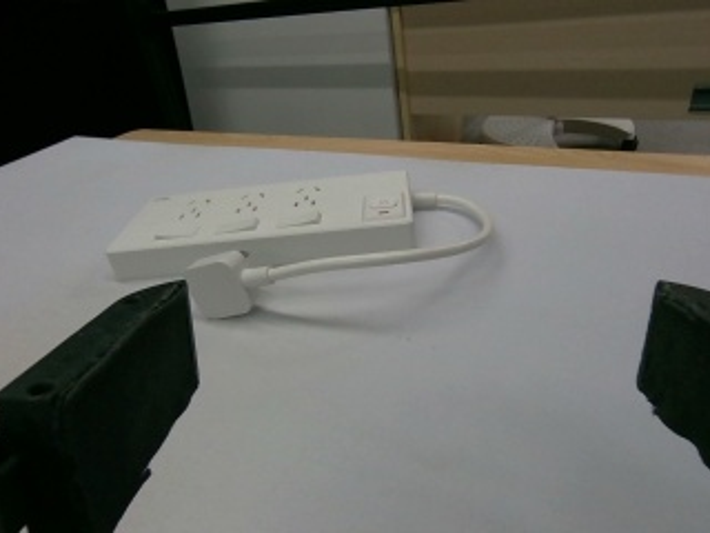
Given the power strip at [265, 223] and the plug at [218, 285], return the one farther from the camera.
power strip
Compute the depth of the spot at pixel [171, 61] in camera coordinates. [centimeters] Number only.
161.4
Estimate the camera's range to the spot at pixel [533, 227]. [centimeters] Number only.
32.8
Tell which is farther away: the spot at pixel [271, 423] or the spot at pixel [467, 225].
spot at pixel [467, 225]
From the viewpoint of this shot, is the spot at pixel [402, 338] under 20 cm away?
no
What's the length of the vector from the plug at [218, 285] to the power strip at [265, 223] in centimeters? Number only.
7.3
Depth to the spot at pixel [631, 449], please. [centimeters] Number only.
18.3
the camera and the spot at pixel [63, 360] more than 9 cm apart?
no
